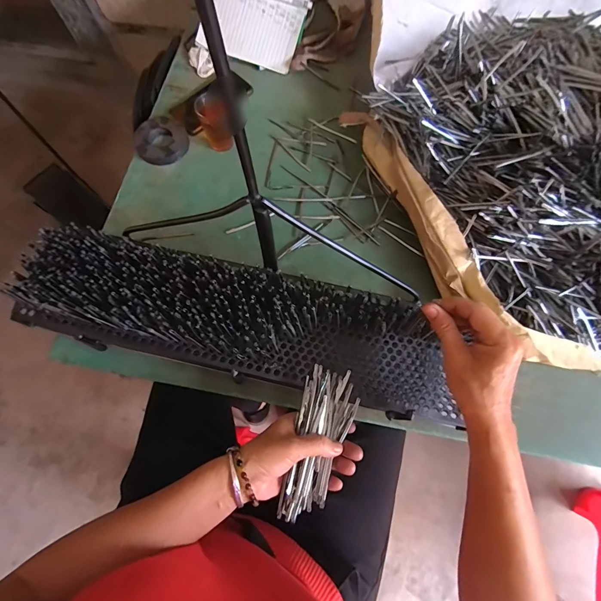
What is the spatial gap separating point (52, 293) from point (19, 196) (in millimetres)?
1341

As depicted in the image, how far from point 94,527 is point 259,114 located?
0.685m

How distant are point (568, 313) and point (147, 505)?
22.96 inches

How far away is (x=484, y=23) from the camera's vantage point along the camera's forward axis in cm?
72.5

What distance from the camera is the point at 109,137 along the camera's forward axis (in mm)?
1472

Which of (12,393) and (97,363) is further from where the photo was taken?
(12,393)

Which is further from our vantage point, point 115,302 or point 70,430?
point 70,430

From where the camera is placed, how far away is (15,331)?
43.73 inches

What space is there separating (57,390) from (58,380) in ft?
0.102

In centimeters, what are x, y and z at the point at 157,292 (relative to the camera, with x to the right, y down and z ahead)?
(-17.2, -0.9, 39.4)

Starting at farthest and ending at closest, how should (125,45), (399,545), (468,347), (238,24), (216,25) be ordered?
(125,45)
(399,545)
(238,24)
(468,347)
(216,25)

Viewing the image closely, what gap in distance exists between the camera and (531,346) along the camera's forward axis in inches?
16.06

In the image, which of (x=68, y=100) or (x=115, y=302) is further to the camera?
(x=68, y=100)

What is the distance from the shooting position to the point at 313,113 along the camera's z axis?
669mm

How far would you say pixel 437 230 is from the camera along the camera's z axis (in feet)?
1.623

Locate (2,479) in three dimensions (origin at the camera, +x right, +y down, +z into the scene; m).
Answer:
(-0.938, 0.562, 1.024)

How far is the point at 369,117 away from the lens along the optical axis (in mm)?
575

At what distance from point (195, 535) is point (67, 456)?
100.1 centimetres

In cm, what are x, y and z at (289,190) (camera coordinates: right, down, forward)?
(-1.9, -19.9, 58.9)

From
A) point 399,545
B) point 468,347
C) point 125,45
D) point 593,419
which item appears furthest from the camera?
point 125,45

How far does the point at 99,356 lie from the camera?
0.484 m

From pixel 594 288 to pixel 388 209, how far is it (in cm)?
32.5

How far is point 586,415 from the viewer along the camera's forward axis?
46.7cm
